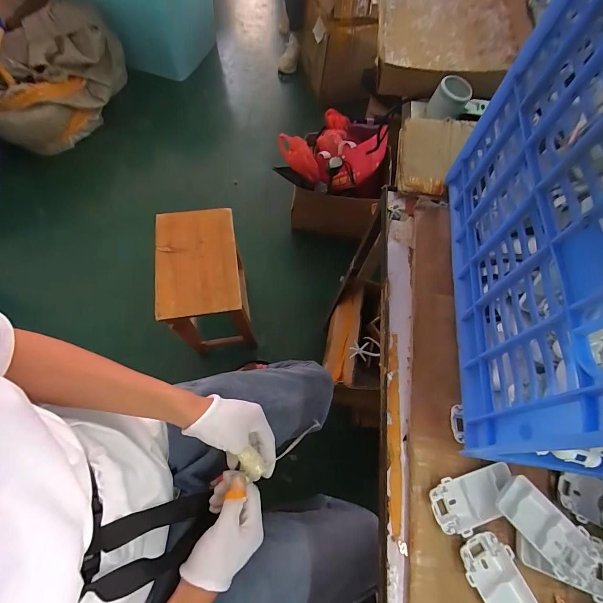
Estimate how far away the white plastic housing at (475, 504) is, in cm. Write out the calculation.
Endpoints: (429, 500), (511, 476)
Real span ≈ 9.2 cm
Span in pixels = √((511 − 429)² + (500 − 476)²) = 85 px
Focal length ≈ 320 px
Depth = focal length × real span / span in pixels = 320 × 9.2 / 85 = 34.6 cm
